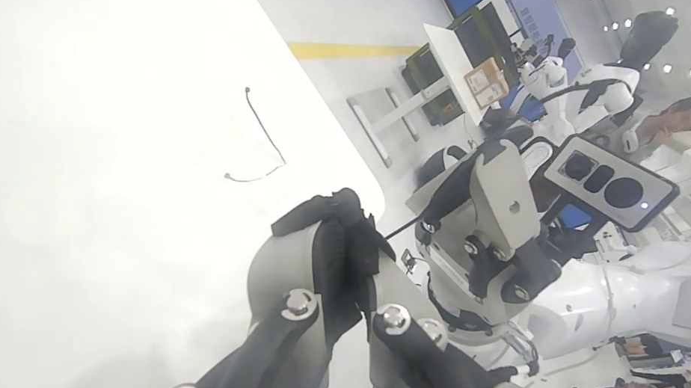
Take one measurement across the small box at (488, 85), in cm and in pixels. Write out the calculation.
True span ~ 23.3 cm
Edge pixels: (477, 66), (497, 100)
Apparent span = sqrt((497 - 477)**2 + (100 - 66)**2) = 39 px
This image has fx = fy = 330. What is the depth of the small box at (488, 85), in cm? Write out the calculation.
Distance = focal length * true span / apparent span = 330 * 23.3 / 39 = 197.2 cm
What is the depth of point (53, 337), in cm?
20.3
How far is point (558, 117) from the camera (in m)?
1.805
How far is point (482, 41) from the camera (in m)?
2.680
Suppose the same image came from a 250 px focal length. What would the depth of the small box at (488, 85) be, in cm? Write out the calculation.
Distance = focal length * true span / apparent span = 250 * 23.3 / 39 = 149.4 cm
